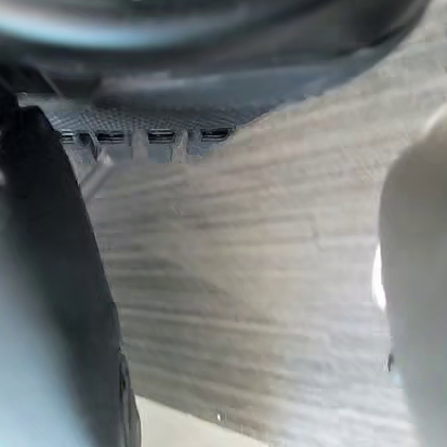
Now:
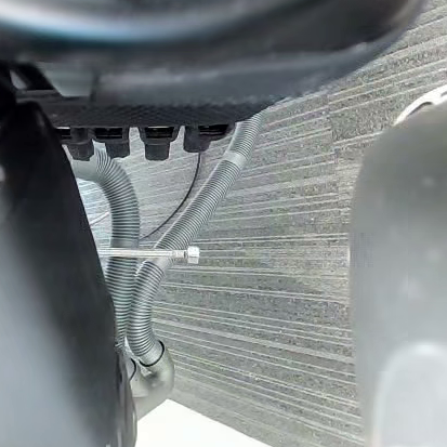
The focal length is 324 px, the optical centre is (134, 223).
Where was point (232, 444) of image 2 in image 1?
hidden
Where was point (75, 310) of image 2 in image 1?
on the gripper
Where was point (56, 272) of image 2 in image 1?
on the gripper
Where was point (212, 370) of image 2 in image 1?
hidden
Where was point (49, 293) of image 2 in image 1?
on the gripper
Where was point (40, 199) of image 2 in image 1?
on the gripper
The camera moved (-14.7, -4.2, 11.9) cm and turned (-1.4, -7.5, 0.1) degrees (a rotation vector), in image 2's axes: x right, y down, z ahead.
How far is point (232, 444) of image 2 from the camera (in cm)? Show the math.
In image 1: hidden, so can't triangulate
Depth by eye ≈ 78.3 cm
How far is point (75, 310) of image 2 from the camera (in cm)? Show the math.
In image 1: it moves with the camera, so can't triangulate
Depth by eye ≈ 6.7 cm
